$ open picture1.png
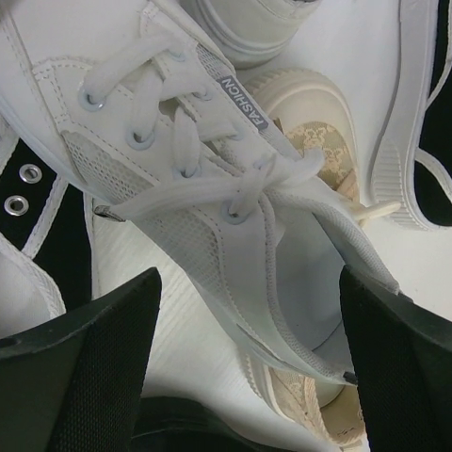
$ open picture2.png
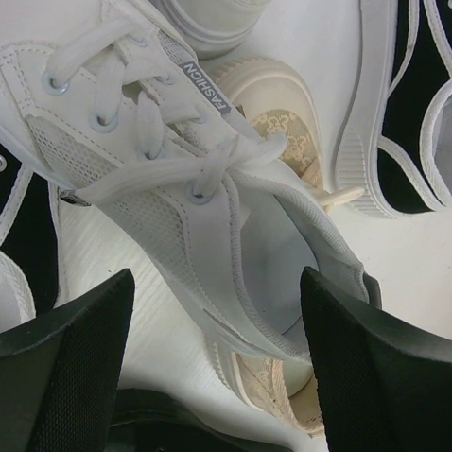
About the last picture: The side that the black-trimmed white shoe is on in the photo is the right.
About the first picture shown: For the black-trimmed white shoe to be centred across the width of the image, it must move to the right.
